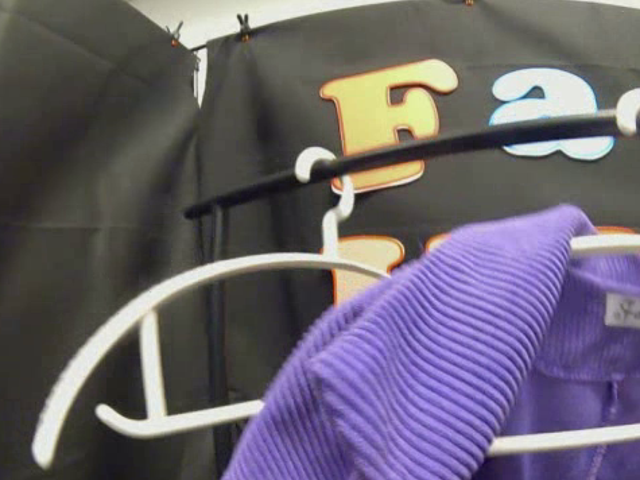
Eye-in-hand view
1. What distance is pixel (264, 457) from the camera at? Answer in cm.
About 12.9 cm.
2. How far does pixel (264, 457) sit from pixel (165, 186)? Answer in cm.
About 86.4 cm.
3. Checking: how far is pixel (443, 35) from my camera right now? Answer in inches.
About 33.7 in.
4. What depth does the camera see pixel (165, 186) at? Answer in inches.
About 35.5 in.
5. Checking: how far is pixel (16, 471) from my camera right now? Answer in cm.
About 39.7 cm.
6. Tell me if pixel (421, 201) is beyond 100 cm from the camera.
No.
